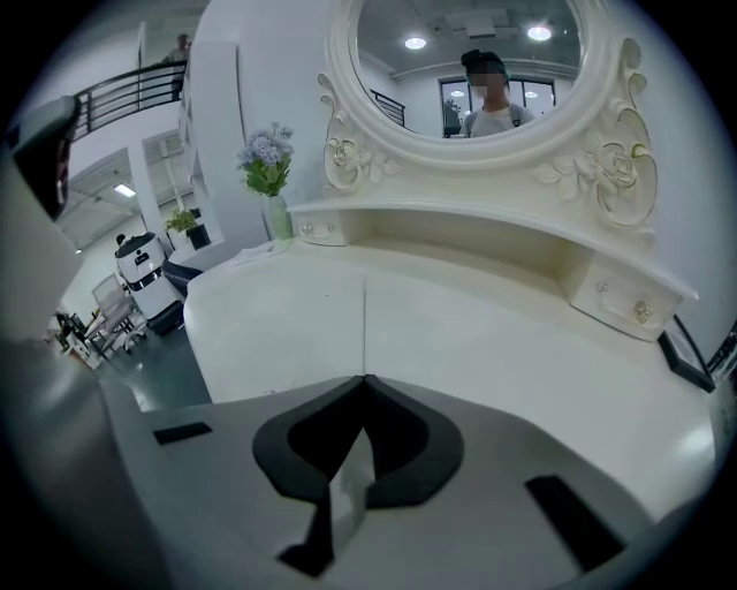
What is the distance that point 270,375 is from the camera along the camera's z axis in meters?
0.126

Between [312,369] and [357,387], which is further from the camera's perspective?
[312,369]

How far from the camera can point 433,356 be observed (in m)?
0.130

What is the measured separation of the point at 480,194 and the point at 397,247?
0.175m

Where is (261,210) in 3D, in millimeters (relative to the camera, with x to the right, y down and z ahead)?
(-607, -459, 838)

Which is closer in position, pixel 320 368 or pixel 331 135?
pixel 320 368

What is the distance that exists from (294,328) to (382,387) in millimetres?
119

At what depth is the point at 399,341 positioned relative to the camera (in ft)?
0.481

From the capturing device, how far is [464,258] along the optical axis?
0.266m

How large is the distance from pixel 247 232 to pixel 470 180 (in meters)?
1.039

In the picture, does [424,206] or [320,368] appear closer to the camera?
[320,368]

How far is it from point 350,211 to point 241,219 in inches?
32.56

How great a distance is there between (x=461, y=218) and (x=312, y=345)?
1.008ft

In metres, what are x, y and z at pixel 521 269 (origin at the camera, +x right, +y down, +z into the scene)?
(0.241, -0.036, 0.225)

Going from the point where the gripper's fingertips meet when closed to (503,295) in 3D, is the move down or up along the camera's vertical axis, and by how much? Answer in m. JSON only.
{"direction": "up", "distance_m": 0.048}

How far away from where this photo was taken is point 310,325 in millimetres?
173

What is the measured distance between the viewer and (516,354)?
0.117m

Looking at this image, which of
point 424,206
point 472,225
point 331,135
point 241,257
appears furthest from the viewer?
point 241,257

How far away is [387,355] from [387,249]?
230 millimetres

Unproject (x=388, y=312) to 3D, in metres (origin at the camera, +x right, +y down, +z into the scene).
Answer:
(0.020, 0.022, 0.179)

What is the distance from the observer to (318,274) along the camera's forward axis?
0.870 ft

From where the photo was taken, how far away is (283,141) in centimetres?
31.4

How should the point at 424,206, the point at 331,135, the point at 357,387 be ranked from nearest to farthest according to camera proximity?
the point at 357,387 → the point at 424,206 → the point at 331,135

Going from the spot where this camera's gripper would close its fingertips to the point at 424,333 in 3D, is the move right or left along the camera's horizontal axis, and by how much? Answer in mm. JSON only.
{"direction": "right", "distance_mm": 56}

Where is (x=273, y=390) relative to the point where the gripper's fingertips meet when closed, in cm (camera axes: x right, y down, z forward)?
(-6.8, 2.3, 0.8)

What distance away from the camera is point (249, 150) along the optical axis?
29.1 centimetres

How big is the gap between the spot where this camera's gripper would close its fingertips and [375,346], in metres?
0.041
